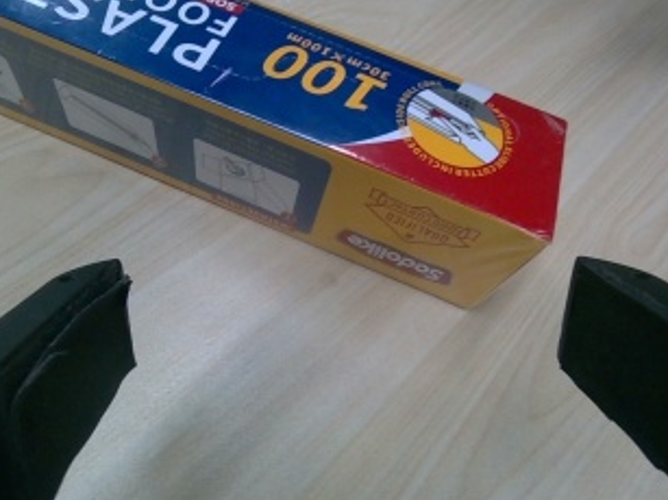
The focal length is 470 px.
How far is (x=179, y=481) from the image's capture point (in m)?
0.131

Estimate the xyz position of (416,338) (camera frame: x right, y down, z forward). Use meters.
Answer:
(0.029, 0.031, 0.170)

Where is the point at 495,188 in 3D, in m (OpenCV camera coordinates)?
(0.046, -0.018, 0.140)

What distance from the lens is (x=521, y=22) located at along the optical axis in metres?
0.285

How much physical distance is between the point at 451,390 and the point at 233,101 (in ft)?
0.384

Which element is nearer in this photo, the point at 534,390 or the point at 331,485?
the point at 331,485

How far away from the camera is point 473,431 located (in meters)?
0.158

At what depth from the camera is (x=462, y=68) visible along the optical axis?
251 millimetres

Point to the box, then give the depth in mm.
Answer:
(294, 127), 134 mm

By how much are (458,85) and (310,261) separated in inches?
3.07

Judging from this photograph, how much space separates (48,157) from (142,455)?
11.5cm

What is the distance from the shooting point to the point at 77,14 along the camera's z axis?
13.5 cm

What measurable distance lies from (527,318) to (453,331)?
3.2 centimetres

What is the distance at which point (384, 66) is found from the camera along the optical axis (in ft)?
0.498

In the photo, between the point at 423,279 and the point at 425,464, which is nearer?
the point at 425,464

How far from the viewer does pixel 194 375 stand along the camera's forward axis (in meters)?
0.146

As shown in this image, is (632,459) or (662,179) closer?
(632,459)

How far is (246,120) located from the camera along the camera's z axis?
13.4 cm
